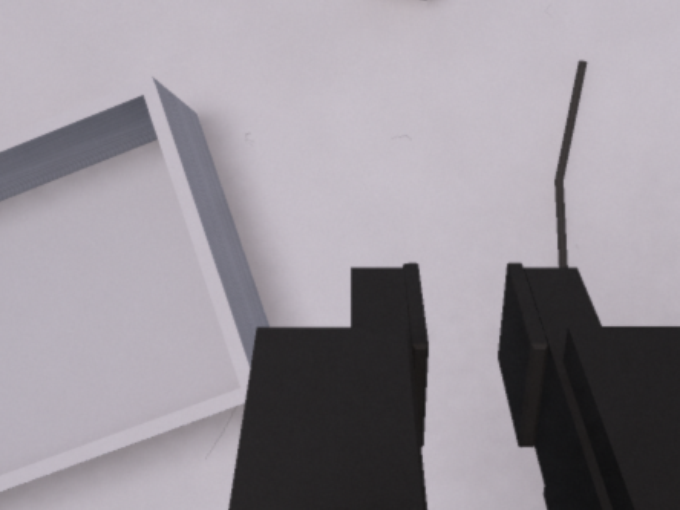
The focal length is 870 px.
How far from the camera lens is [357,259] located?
390 millimetres

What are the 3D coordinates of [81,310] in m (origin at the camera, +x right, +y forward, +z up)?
(-0.119, 0.402, -0.025)

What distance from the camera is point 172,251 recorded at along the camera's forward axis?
15.69 inches

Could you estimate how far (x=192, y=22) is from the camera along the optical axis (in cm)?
41.0

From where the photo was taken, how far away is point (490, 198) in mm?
385

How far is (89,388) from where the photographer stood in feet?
1.31

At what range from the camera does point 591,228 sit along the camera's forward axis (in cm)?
37.8

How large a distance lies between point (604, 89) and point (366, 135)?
107 millimetres

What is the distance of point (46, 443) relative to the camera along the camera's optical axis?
399mm

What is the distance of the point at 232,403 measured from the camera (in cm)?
33.0

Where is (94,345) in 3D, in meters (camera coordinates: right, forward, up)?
(-0.113, 0.400, -0.041)
